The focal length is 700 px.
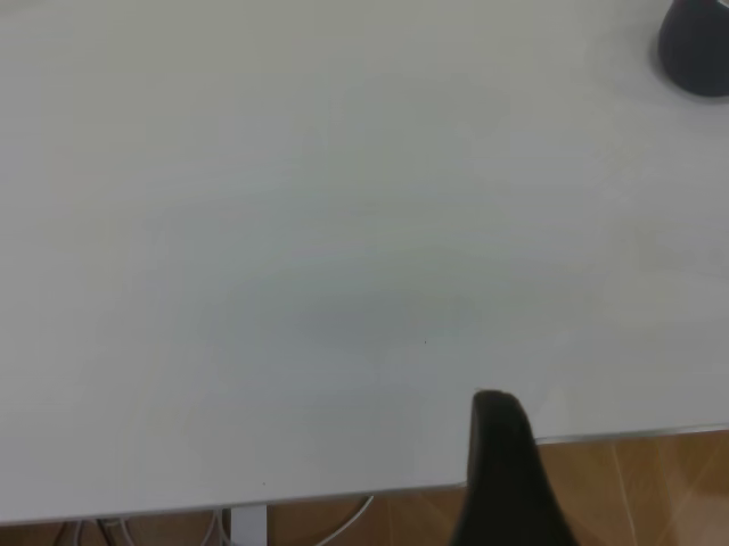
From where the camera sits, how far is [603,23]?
616 millimetres

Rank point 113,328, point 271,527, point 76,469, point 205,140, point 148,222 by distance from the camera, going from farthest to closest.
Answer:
point 271,527 → point 205,140 → point 148,222 → point 113,328 → point 76,469

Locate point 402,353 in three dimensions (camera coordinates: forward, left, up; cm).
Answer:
(47.7, -2.1, -4.9)

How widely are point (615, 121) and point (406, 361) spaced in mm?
269

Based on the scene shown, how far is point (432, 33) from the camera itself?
613 mm

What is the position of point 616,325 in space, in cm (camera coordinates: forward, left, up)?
(48.4, -16.9, -3.1)

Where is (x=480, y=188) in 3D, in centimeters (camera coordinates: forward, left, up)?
(53.9, -8.3, 7.2)

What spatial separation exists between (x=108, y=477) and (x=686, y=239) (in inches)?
16.94

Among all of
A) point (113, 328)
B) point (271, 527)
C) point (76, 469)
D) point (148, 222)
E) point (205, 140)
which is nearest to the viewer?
point (76, 469)

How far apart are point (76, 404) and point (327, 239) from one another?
0.205m

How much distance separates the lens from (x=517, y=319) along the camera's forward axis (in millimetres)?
488

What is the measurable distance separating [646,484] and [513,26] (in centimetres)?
103.0

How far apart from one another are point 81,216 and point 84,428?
0.166 meters

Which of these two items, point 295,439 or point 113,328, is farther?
point 113,328

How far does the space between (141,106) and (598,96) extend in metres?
0.376

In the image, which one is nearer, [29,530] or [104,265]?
[104,265]

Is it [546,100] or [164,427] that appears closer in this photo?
[164,427]

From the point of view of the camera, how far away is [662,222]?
1.711 ft

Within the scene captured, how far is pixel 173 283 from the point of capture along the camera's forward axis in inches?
19.89

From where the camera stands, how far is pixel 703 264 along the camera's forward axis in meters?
0.504

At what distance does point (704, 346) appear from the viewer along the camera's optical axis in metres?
0.476

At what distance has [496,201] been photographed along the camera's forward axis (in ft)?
1.749

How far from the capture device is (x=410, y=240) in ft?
1.702
